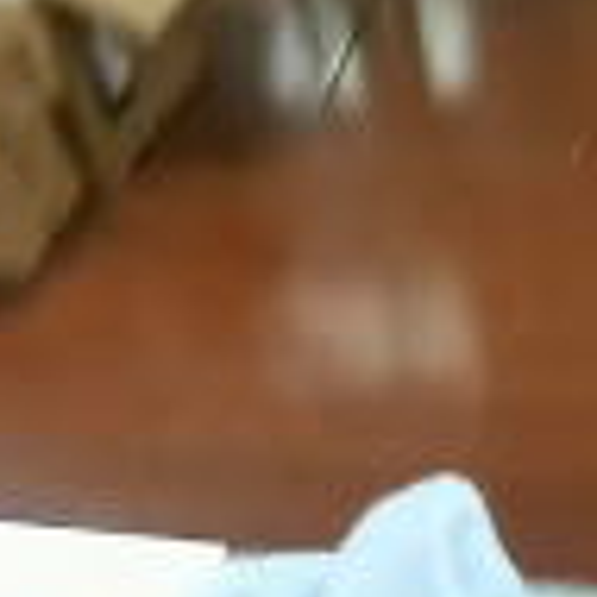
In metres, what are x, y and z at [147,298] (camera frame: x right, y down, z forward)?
(-0.233, 0.001, 2.261)

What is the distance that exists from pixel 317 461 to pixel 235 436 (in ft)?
0.453

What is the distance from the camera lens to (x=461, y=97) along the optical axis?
98.63 inches

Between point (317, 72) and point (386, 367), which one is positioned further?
point (317, 72)

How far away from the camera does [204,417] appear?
2.013 metres

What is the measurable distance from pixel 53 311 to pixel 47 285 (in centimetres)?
6.7

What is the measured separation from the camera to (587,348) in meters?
1.930

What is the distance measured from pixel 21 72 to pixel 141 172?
0.253m

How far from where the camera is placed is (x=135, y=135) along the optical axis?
8.792 ft

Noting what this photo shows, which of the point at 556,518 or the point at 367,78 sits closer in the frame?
the point at 556,518

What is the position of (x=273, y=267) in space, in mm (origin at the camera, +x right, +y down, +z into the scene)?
(-38, -47, 2251)

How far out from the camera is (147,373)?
211.6 cm

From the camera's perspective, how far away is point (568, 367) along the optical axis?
1.913 meters

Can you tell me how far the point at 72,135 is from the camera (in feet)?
8.481

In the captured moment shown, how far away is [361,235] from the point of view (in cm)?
226.3

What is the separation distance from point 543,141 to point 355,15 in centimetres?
56.1

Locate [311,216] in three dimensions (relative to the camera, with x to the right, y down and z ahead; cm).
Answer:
(2.0, -12.8, 233.4)

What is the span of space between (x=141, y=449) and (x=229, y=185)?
0.617 meters

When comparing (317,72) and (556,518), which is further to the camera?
(317,72)

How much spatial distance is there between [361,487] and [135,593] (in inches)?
40.28

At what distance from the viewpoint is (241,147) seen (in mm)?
2531
